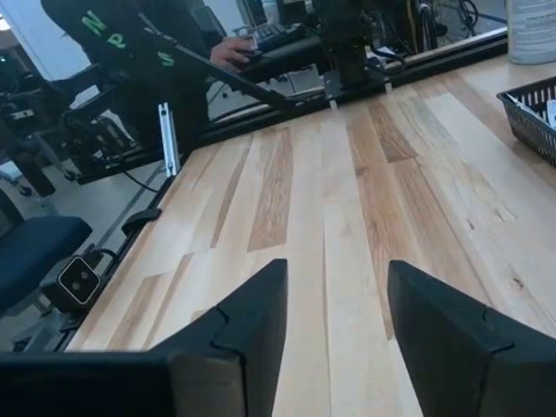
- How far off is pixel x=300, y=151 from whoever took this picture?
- 0.586m.
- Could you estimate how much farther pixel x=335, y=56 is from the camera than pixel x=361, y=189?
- 0.241m.
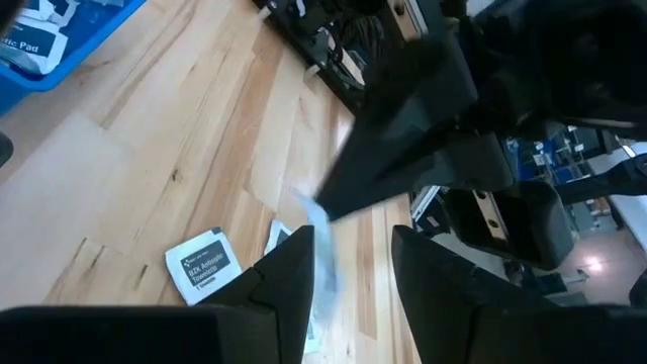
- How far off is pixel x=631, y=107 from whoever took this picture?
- 0.111m.
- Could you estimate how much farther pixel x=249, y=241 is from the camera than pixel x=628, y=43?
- 0.173m.
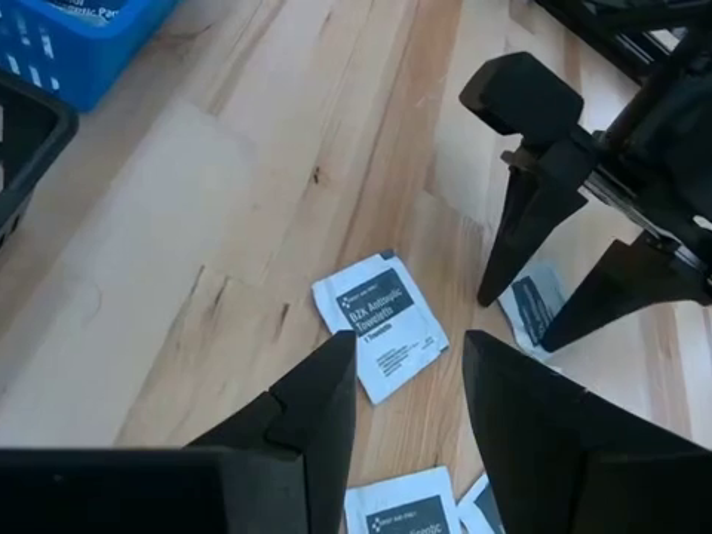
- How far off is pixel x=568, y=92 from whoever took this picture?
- 0.209m.
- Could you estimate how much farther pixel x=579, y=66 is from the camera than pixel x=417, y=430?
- 0.229m.
